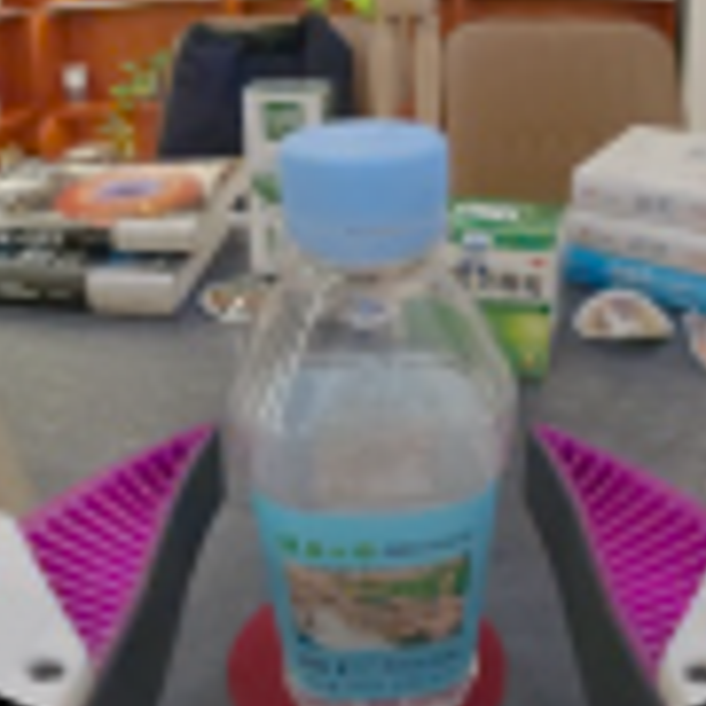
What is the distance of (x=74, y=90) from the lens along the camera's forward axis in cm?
244.6

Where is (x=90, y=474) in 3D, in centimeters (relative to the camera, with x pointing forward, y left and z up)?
(30.1, 12.0, -6.2)

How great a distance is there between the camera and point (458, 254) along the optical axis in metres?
0.341

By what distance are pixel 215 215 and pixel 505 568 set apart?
1.146 feet

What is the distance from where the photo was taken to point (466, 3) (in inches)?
85.41

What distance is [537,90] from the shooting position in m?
0.977

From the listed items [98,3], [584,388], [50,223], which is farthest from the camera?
[98,3]

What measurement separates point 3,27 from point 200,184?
2.456 m

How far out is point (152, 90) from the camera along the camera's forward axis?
235.5 centimetres

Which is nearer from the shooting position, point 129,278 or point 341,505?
point 341,505

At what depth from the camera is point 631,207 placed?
16.04 inches

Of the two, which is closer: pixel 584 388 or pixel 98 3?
pixel 584 388

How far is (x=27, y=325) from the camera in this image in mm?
421

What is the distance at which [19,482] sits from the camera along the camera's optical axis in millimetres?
222

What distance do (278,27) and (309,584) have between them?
3.381 feet

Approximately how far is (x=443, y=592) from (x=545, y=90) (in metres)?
0.991

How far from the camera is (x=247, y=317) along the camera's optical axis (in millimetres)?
435

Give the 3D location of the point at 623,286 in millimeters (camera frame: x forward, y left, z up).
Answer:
(426, -177, 37)

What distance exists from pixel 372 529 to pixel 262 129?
1.192 ft

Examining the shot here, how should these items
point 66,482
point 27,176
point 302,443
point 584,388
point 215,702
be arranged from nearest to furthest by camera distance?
point 302,443
point 215,702
point 66,482
point 584,388
point 27,176

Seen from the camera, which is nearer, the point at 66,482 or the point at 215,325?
the point at 66,482

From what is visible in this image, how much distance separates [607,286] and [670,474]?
18.5 centimetres

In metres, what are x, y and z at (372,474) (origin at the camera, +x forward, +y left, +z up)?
(0.121, -0.003, -0.022)
